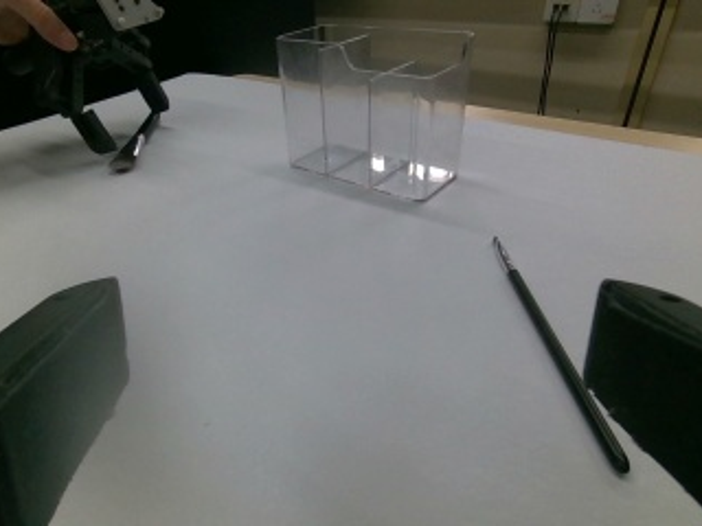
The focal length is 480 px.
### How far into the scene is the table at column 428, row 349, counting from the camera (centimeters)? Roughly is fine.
22 cm

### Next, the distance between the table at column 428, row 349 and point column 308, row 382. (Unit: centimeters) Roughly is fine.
6 cm

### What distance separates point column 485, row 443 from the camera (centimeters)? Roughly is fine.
18 cm

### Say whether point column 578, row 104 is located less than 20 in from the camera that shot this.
nope

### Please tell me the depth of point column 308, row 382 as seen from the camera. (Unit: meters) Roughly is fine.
0.21 m

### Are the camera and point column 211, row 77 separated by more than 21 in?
yep

